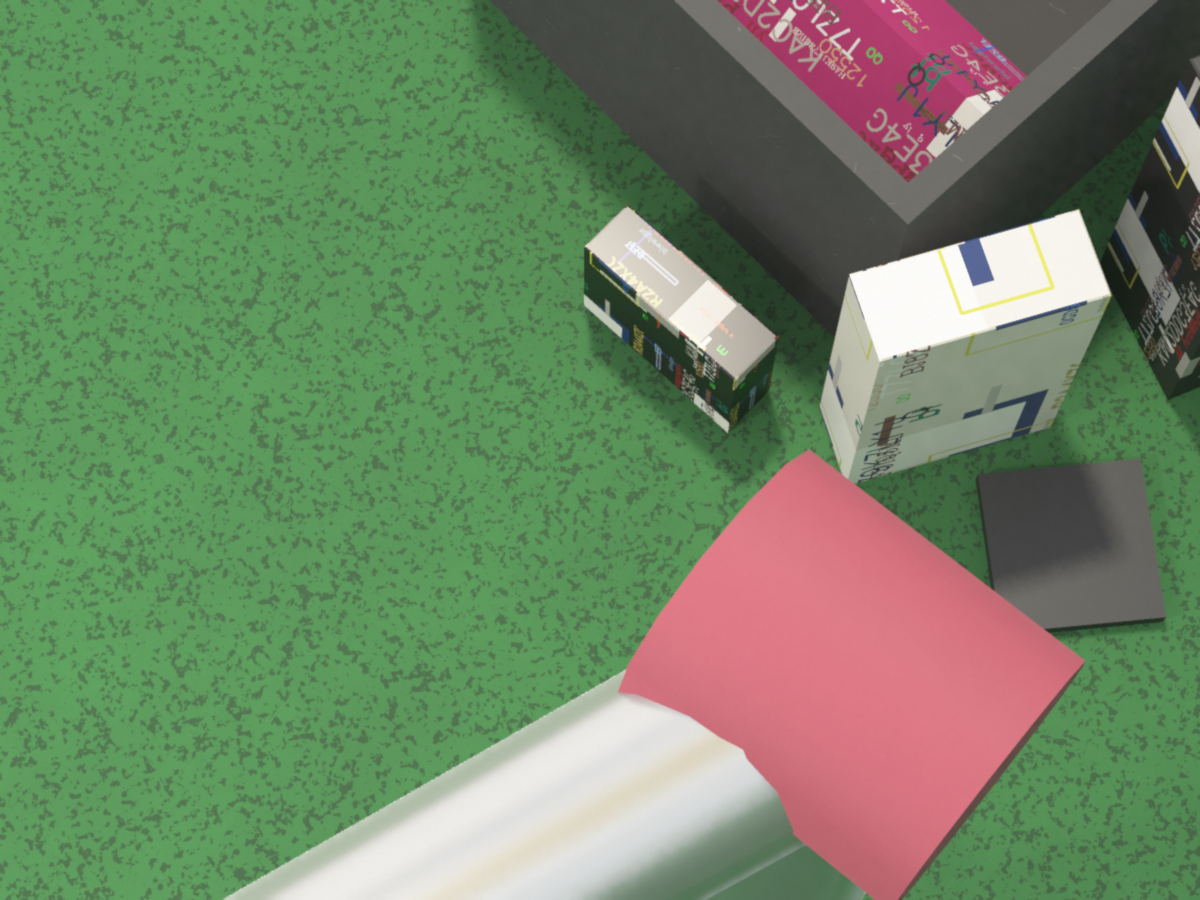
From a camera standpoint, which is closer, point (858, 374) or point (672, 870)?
point (672, 870)

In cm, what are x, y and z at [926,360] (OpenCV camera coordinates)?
(12.6, -3.5, 115.3)

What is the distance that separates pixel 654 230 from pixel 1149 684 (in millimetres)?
285

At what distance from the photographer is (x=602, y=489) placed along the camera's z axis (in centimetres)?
129.1

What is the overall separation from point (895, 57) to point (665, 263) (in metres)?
0.130

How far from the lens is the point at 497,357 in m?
1.309

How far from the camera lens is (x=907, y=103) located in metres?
1.252

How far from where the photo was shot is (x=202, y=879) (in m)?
1.238

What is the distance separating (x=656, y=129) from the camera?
1.304 metres

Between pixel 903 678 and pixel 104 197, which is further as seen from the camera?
pixel 104 197

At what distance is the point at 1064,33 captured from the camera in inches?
53.32

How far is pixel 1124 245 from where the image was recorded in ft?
4.190

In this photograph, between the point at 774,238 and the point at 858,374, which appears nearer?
the point at 858,374

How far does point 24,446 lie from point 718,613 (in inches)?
25.99

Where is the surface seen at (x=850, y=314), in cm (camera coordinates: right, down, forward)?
(9.8, -5.3, 116.9)

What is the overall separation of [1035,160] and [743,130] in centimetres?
12.3

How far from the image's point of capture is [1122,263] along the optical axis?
128.9 centimetres

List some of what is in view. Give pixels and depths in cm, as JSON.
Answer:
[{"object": "tile", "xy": [1072, 544], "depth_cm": 127.5}]
